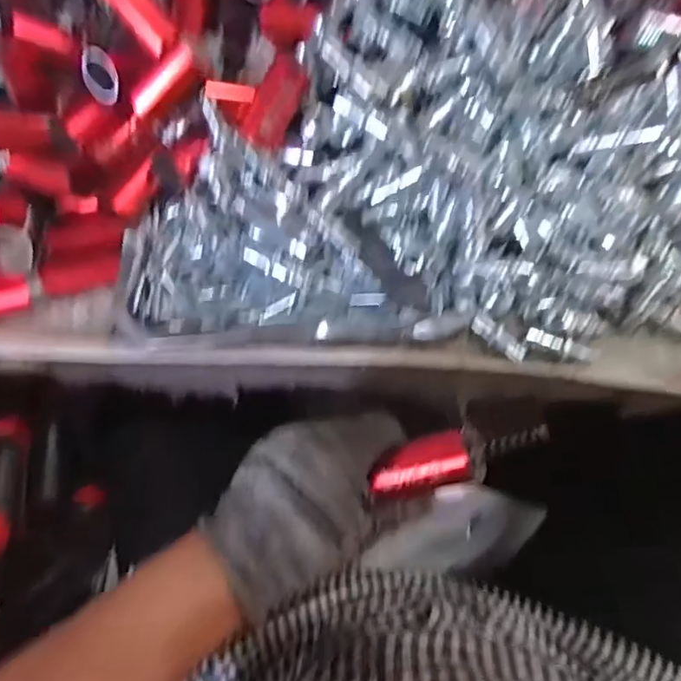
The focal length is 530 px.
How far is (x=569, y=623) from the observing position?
0.447 metres

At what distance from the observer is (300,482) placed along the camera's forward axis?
0.901ft

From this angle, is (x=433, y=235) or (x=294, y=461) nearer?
(x=294, y=461)

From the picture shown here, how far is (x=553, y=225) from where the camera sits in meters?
0.352

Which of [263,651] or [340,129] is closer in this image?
[340,129]

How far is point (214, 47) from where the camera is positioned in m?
0.379

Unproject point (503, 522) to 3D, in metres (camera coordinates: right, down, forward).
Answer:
(0.274, 0.304, 0.879)

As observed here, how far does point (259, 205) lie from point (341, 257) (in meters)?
0.070

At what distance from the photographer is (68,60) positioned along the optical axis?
382mm

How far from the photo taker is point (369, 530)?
0.294 meters

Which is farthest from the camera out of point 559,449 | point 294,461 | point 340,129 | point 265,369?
point 559,449

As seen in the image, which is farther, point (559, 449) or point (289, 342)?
point (559, 449)

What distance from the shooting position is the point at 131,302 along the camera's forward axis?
390 mm

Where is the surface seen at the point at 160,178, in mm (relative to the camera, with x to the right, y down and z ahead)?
(-135, -123, 401)

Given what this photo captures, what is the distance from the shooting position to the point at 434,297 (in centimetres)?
38.0

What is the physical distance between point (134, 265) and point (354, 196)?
0.563 ft

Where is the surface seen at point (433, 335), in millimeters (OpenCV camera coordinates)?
(66, -4, 369)

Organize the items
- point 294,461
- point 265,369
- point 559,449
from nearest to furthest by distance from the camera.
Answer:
point 294,461, point 265,369, point 559,449

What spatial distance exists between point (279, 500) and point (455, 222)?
8.55 inches

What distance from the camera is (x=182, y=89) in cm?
37.4

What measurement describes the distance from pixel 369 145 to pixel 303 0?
0.122m

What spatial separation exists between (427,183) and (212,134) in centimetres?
15.7
